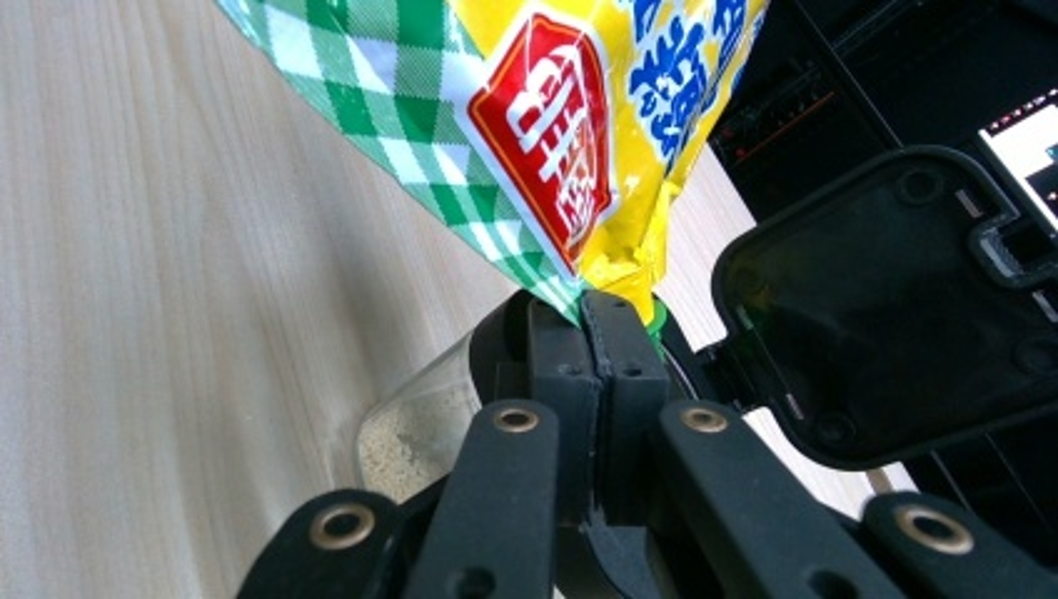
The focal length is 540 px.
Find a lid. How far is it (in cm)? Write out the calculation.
Position in the image: (892, 315)
Opposite edges: (851, 176), (935, 445)
Size in pixels = sqrt((935 - 851)^2 + (445 - 176)^2) = 282 px
True size ≈ 7.4 cm
Depth = focal length * true size / size in pixels = 540 * 7.4 / 282 = 14.2 cm
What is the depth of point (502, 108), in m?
0.069
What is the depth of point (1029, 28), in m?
1.459
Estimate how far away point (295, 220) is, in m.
0.197
